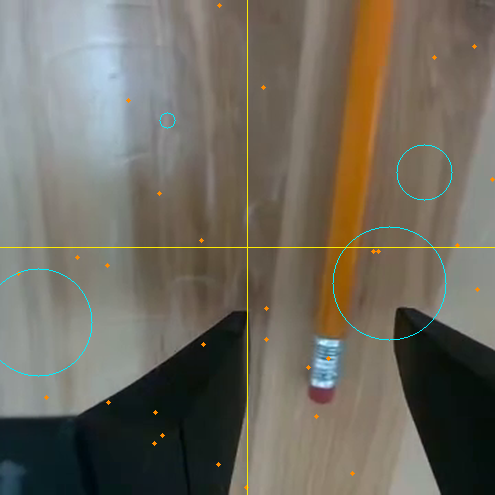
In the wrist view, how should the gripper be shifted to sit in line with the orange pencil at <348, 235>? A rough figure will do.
right 1 centimeter and up 2 centimeters

